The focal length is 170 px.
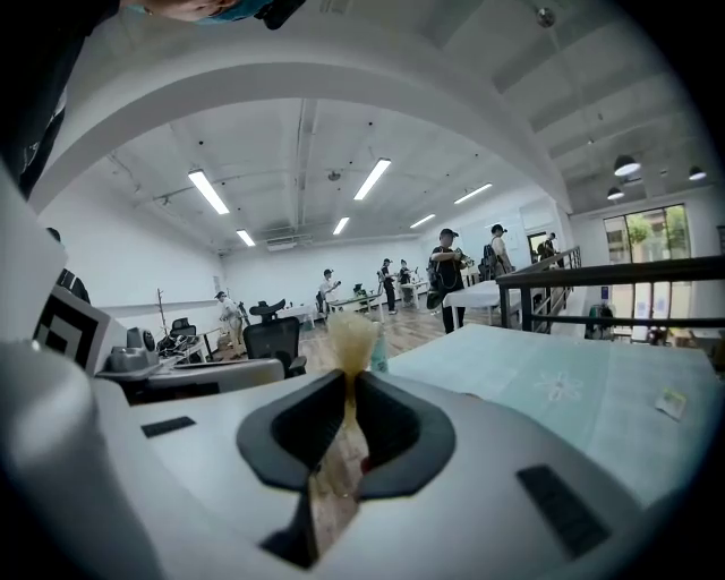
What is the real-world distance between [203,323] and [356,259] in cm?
463.8

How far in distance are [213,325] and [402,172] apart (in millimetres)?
6165

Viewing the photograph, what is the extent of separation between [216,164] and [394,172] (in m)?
3.469

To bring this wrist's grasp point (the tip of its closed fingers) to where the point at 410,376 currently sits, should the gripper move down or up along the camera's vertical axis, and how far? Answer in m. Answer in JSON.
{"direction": "down", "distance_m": 0.272}

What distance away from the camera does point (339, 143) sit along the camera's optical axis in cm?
231.3

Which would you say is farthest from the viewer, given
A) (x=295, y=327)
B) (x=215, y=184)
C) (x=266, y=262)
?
(x=266, y=262)

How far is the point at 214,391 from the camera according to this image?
8.6 centimetres

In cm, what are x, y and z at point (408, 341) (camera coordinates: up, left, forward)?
(-88.5, -93.2, 275.4)

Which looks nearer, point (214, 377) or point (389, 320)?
point (214, 377)

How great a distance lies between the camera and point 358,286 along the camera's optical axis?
17.092 ft

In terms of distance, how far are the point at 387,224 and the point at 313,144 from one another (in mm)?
3847

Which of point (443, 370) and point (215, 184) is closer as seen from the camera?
point (443, 370)

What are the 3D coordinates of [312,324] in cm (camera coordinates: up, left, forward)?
(-105.2, 123.1, 497.9)

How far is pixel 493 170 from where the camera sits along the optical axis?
3.105 metres

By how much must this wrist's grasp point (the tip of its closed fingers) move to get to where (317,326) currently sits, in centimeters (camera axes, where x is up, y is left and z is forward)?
(-108.5, 107.3, 496.5)

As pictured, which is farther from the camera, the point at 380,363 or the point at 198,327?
the point at 198,327

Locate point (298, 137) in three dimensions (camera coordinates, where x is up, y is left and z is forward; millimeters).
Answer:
(2141, 770, 1880)

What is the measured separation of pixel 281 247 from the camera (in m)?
4.846

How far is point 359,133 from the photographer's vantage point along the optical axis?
2.170 m

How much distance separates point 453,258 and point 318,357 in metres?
2.597

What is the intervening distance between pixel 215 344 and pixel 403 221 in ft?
23.109

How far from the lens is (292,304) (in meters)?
4.977

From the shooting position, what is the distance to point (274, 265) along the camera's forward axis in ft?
16.166

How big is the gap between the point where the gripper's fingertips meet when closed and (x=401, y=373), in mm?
608

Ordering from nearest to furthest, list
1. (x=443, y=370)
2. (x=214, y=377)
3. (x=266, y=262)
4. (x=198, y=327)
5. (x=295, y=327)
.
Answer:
(x=214, y=377)
(x=443, y=370)
(x=295, y=327)
(x=198, y=327)
(x=266, y=262)

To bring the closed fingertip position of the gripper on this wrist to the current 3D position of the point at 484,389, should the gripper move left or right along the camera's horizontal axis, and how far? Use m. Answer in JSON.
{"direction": "right", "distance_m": 0.392}

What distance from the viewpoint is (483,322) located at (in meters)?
2.577
